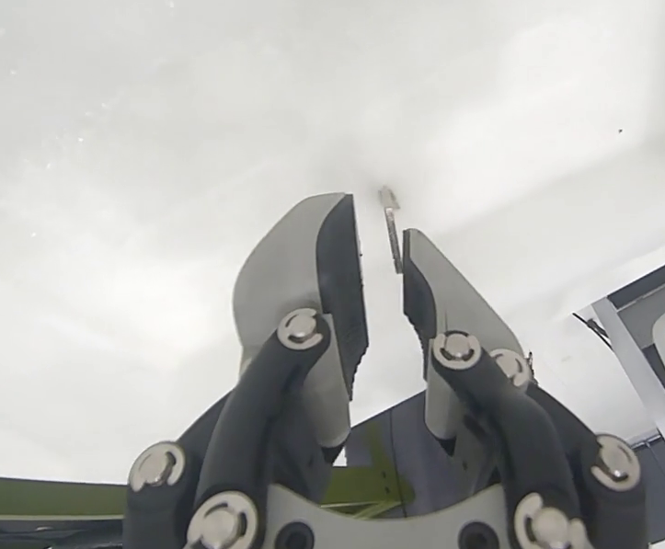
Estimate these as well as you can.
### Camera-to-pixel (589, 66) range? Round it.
about 12 centimeters

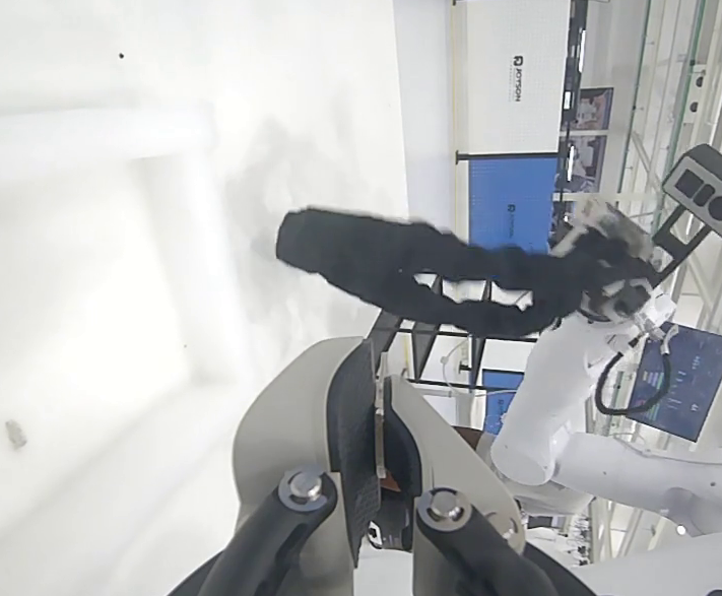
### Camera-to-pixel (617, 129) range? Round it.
about 527 centimeters

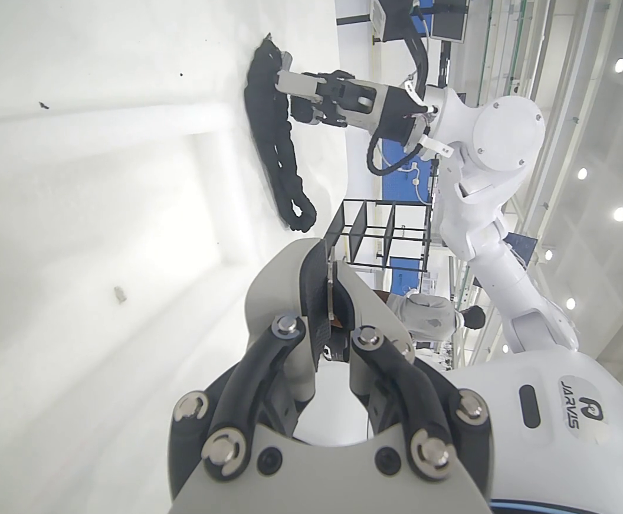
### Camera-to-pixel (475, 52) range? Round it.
about 430 centimeters

